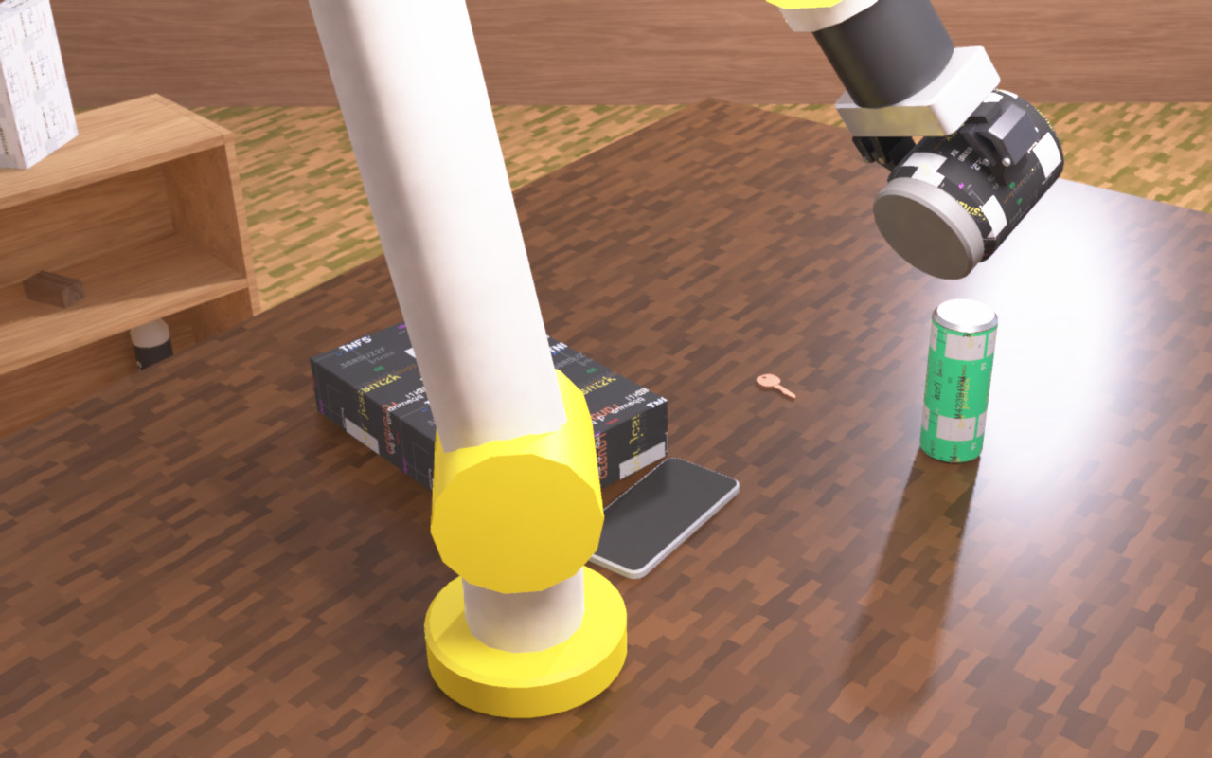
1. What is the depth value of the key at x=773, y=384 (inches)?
The z-distance from the camera to the key at x=773, y=384 is 53.4 inches.
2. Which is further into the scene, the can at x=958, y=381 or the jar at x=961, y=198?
Ranking the can at x=958, y=381 and the jar at x=961, y=198 by depth, the farther comes out as the can.
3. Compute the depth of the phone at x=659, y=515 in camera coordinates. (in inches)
The phone at x=659, y=515 is at a depth of 46.1 inches.
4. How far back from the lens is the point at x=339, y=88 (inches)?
The point at x=339, y=88 has a depth from the camera of 31.8 inches.
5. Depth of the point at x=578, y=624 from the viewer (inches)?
Looking through the camera, the point at x=578, y=624 is about 39.8 inches away.
